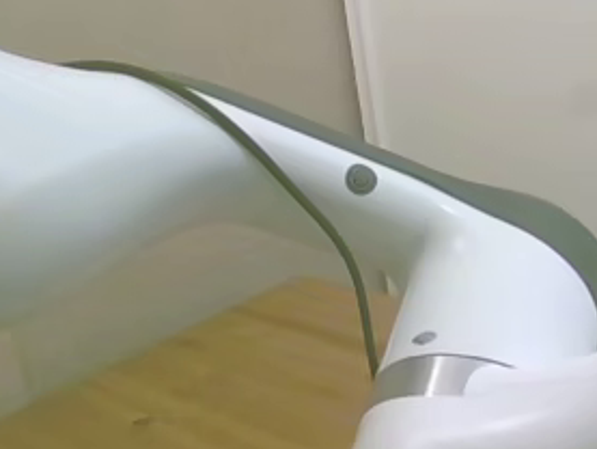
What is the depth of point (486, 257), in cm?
37.6
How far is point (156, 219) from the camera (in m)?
0.338
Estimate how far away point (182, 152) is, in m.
0.336
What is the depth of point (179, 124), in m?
0.340
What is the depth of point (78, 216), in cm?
30.0
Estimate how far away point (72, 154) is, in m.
0.300
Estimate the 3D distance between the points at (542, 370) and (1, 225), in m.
0.197
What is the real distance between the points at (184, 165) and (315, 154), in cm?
6.0
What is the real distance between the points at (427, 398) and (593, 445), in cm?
7.0
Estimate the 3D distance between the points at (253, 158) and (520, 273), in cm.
12.6
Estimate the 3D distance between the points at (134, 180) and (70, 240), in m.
0.033
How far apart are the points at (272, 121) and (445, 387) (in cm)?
13.8
